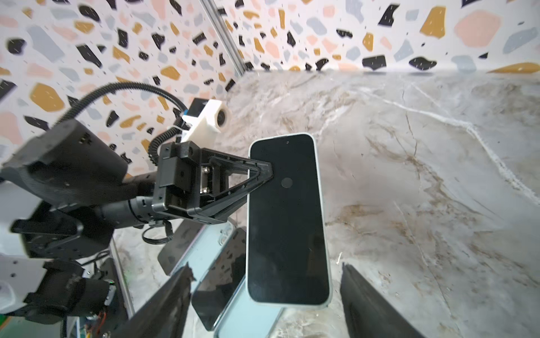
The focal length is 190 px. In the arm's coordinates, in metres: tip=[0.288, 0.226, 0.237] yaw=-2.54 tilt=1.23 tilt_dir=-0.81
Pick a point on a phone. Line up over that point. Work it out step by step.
Phone: at (287, 219)
Going straight down, the gripper lands at: (307, 301)
Gap right in the picture ~ -0.004 m
Gap up in the picture ~ 0.059 m
Picture right, in the arm's axes = (cos(yaw), sin(yaw)) = (cos(-2.54), sin(-2.54)) = (-0.824, -0.566)
Picture up, in the arm's axes = (-sin(yaw), cos(yaw)) = (0.566, -0.824)
Move = gap right * picture right + gap up * picture up = -0.004 * (-0.824, -0.566) + 0.059 * (0.566, -0.824) = (0.037, -0.046) m
New position = tip + move = (0.288, 0.226) + (0.037, -0.046) = (0.325, 0.180) m
Distance to move = sqrt(0.037**2 + (-0.046)**2) = 0.059 m
Lined up before moving (within 0.02 m)? 0.059 >= 0.02, so no
